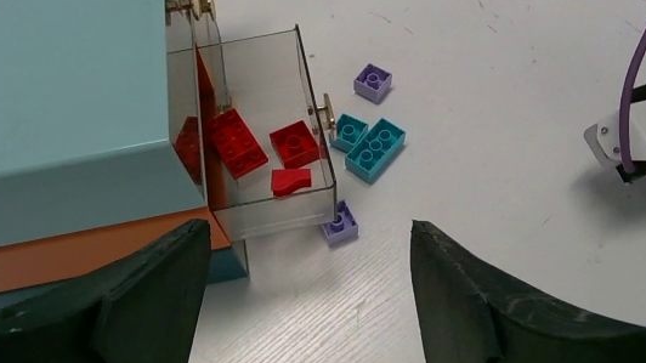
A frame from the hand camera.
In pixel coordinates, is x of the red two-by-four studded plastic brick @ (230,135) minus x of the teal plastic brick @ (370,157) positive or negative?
negative

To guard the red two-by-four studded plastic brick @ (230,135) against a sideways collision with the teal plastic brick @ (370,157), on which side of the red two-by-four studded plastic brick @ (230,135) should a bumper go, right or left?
right

